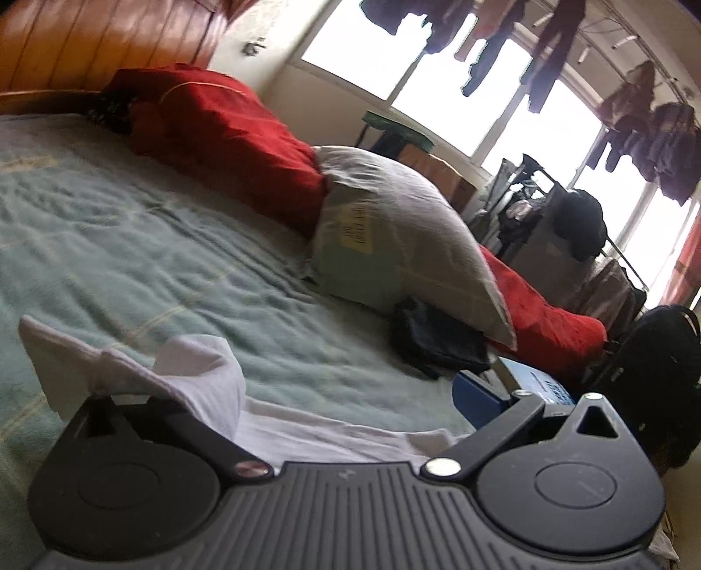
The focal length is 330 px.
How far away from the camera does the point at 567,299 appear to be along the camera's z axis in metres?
1.764

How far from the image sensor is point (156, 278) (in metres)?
0.288

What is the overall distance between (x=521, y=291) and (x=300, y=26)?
87.51 inches

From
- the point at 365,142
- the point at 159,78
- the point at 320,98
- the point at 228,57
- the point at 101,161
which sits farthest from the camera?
the point at 320,98

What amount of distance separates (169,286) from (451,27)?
2.227 meters

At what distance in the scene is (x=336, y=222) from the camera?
54.7 cm

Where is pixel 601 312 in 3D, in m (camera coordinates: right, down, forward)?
(1.619, 0.108, 1.606)

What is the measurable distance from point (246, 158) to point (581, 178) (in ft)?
8.945

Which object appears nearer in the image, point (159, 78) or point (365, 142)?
point (159, 78)

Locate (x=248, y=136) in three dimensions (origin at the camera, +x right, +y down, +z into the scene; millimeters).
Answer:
(-202, -328, 594)

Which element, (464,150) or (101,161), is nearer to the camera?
(101,161)

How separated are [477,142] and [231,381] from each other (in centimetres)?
257.3

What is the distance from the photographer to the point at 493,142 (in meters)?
2.125

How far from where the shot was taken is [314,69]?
1962 millimetres

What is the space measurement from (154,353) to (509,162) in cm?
232.4

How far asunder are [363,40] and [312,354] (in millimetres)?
2480

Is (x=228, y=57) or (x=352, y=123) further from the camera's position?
(x=352, y=123)

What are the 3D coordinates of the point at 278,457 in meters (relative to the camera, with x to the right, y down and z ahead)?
(-0.047, 0.112, 0.203)

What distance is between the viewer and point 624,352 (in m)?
0.615

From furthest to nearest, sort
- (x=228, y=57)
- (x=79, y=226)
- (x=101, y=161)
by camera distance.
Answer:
(x=228, y=57) > (x=101, y=161) > (x=79, y=226)

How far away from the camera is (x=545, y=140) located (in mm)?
2052

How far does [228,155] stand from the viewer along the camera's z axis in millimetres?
569

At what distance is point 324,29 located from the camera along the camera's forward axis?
1844 mm
